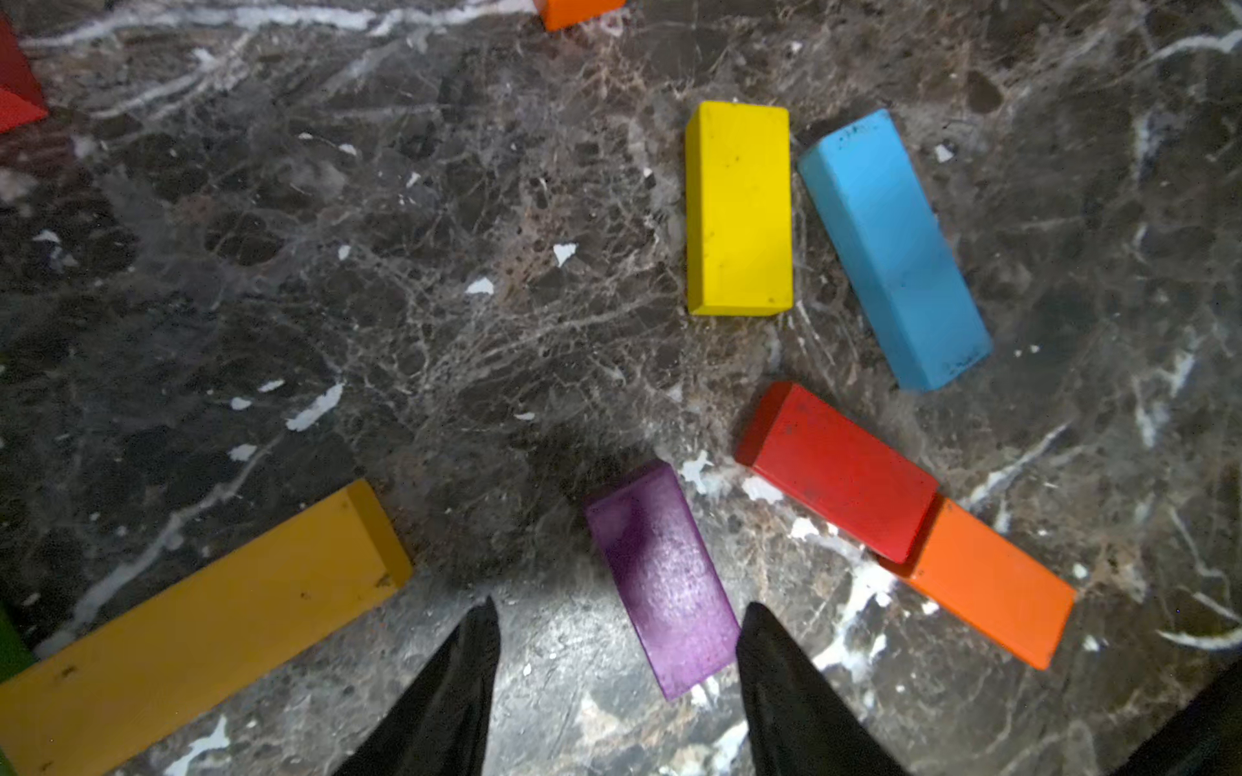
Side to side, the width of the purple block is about 2.9 centimeters.
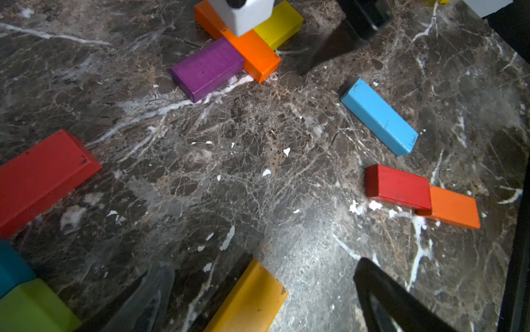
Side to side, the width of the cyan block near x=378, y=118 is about 3.2 centimeters.
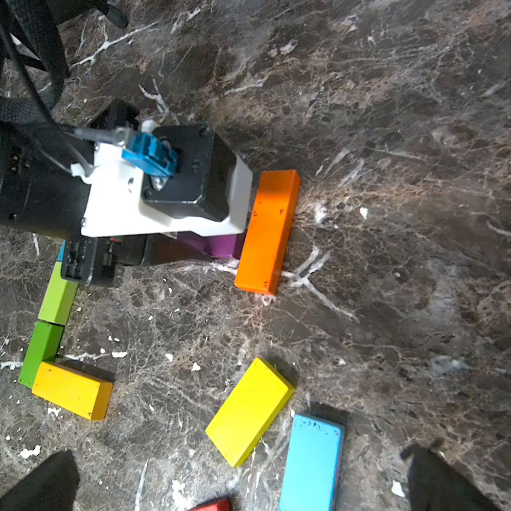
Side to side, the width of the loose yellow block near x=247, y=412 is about 3.2 centimeters.
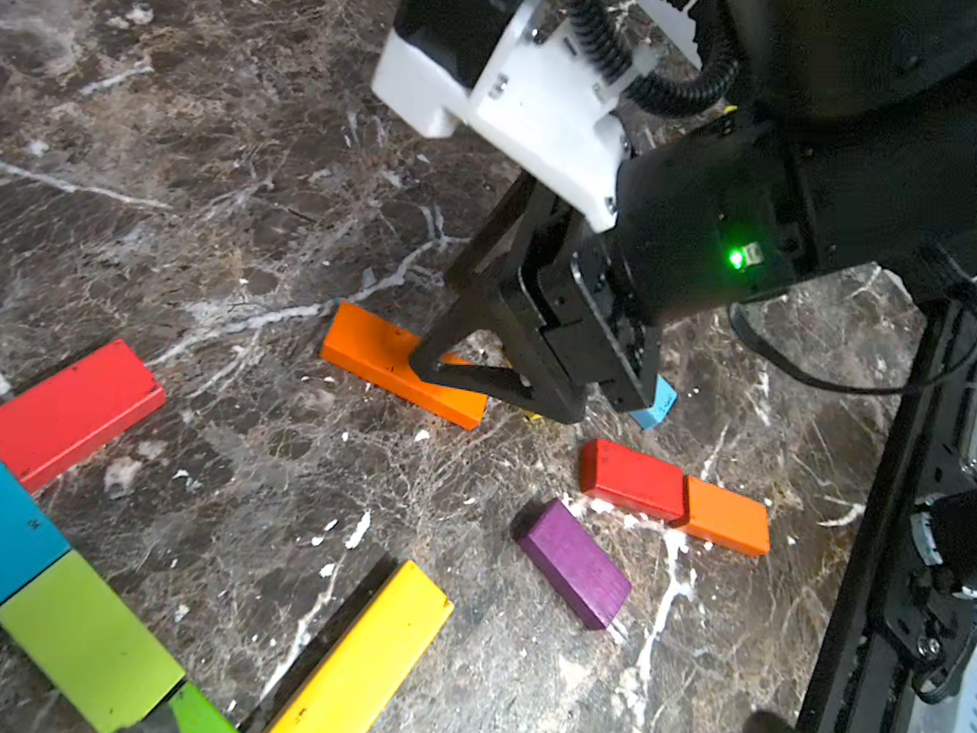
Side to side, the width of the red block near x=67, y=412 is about 3.3 centimeters.
